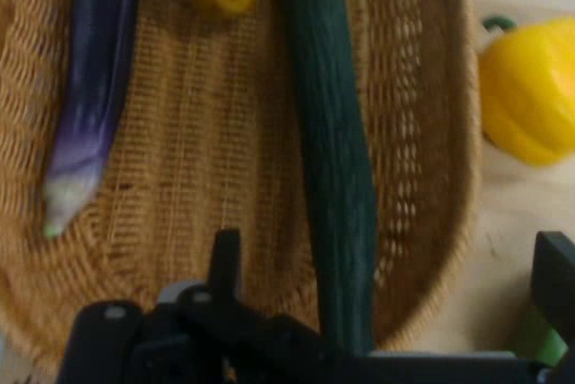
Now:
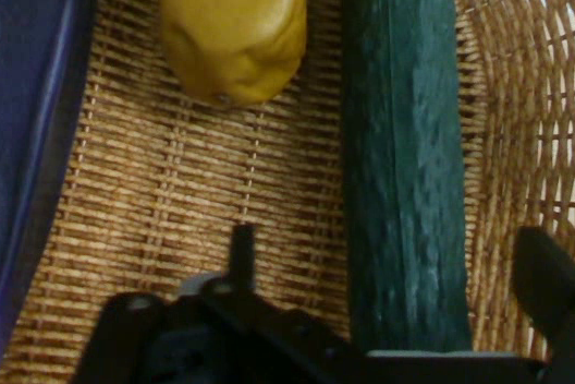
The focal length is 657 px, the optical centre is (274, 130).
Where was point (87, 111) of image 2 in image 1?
[139, 37]
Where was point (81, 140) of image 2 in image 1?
[136, 53]
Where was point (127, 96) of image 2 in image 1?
[161, 27]
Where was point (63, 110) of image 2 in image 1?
[129, 24]
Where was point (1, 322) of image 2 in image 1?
[108, 130]
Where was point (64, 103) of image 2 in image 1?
[130, 20]
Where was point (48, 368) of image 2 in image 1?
[131, 172]
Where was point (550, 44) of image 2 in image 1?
out of view
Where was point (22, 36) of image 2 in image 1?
out of view
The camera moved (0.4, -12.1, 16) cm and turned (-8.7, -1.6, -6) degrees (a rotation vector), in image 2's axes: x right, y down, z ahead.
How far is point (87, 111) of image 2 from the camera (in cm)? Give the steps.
Match in image 1: (139, 37)
Lens distortion: small
With the camera's turn undone = (139, 37) rotated by (8.7, 1.6, 6) degrees = (170, -80)
Parallax in y = -80 - 111 = -191 px
Pixels from centre = -80 - 130 = -210 px
Depth = (focal length * move down - pixels from centre * move ahead) / parallax = (657 * (-12.1) - (-210) * 16) / (-191) = (-7949.7 - (-3360)) / (-191) = -4589.7 / (-191) = 24.0 cm
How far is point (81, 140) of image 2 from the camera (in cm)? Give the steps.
Match in image 1: (136, 53)
Lens distortion: small
With the camera's turn undone = (136, 53) rotated by (8.7, 1.6, 6) degrees = (165, -64)
Parallax in y = -64 - 140 = -204 px
Pixels from centre = -64 - 130 = -194 px
Depth = (focal length * move down - pixels from centre * move ahead) / parallax = (657 * (-12.1) - (-194) * 16) / (-204) = (-7949.7 - (-3104)) / (-204) = -4845.7 / (-204) = 23.8 cm
